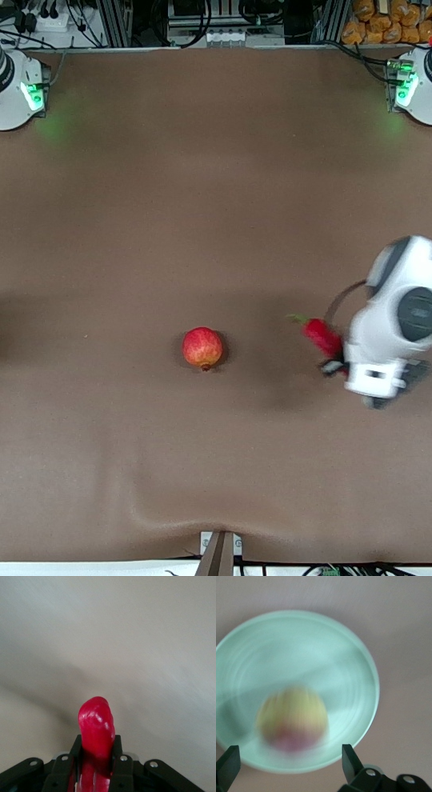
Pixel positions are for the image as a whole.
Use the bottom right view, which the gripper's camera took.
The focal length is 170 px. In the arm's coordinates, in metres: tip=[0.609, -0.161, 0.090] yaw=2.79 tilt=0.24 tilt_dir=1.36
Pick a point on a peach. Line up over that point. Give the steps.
Peach: at (292, 722)
Spot straight below the gripper: (291, 715)
Gap right in the picture ≈ 0.000 m
Gap up in the picture ≈ -0.009 m
Picture right, in the arm's axes = (cos(yaw), sin(yaw)) = (cos(2.79), sin(2.79)) = (-0.939, 0.344)
Picture up, in the arm's axes = (-sin(yaw), cos(yaw)) = (-0.344, -0.939)
Move = gap right × picture right + gap up × picture up = 0.000 × (-0.939, 0.344) + (-0.009) × (-0.344, -0.939) = (0.003, 0.008) m
Target = tip + move = (0.609, -0.161) + (0.003, 0.008) = (0.612, -0.153) m
Length of the move = √(0.003² + 0.008²) = 0.009 m
Lined up to begin with (within 0.02 m)? 0.009 < 0.02, so yes
